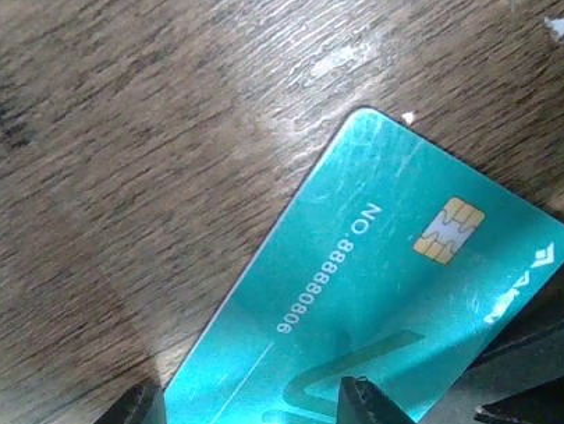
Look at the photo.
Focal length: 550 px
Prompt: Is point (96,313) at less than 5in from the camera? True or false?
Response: true

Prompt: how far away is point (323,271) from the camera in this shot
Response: 3.5in

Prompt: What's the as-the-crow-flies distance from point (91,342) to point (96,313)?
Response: 0.2in

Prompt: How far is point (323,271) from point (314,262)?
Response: 0.1in

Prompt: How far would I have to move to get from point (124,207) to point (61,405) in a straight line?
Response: 1.5in

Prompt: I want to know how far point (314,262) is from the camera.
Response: 3.5in

